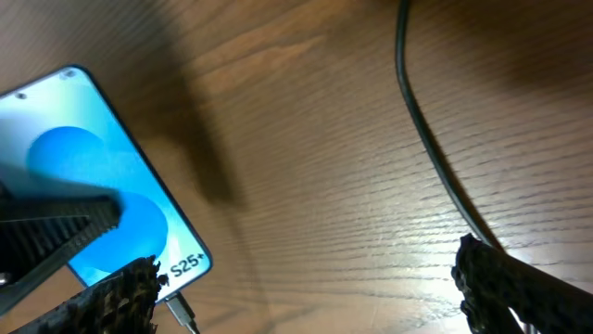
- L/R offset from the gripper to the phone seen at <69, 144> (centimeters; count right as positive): -12.8
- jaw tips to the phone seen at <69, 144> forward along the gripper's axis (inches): 3.4
